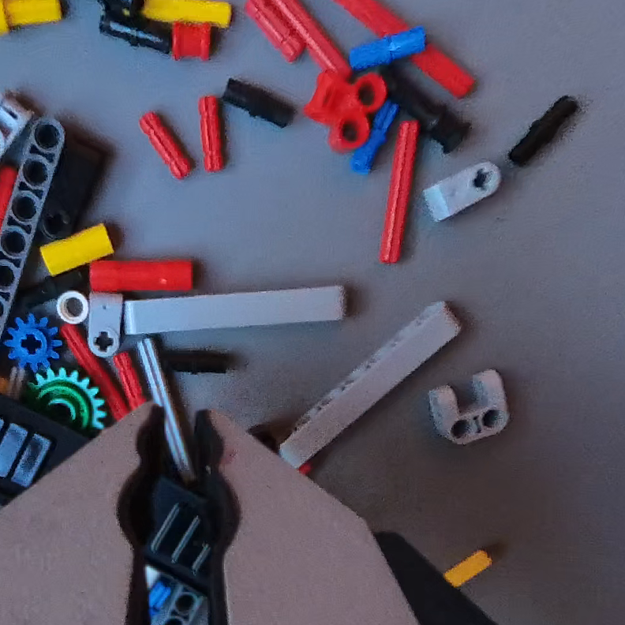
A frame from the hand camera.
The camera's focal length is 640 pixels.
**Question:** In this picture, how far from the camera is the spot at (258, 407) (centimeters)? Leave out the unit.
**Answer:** 16.8

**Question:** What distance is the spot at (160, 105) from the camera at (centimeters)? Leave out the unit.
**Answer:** 15.9

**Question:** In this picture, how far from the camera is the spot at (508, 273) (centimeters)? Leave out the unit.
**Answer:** 18.1

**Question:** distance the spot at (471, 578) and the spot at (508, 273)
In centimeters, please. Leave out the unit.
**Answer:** 8.5

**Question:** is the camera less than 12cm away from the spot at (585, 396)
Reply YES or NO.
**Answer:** NO

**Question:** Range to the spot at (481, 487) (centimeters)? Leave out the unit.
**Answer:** 18.4

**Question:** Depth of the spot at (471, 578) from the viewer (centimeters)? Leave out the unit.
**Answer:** 18.5

